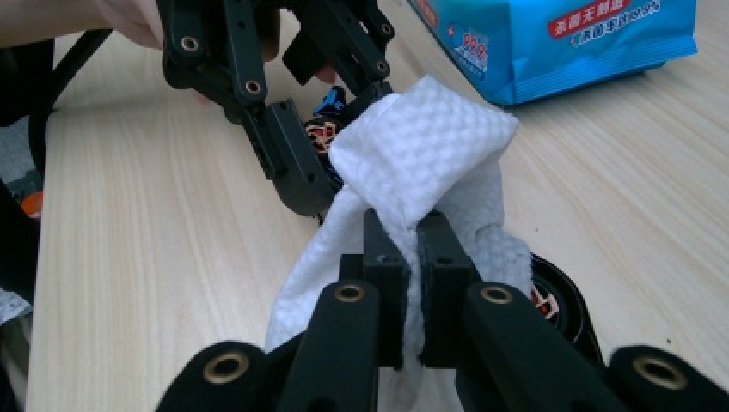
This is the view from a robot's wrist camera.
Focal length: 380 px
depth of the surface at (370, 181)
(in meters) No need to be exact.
0.09 m.
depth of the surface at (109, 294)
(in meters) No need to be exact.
0.19 m.
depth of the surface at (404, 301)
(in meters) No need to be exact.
0.08 m.
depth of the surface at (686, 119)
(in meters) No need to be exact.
0.21 m.
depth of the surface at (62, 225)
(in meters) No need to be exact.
0.21 m.
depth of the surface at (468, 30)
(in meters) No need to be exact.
0.23 m.
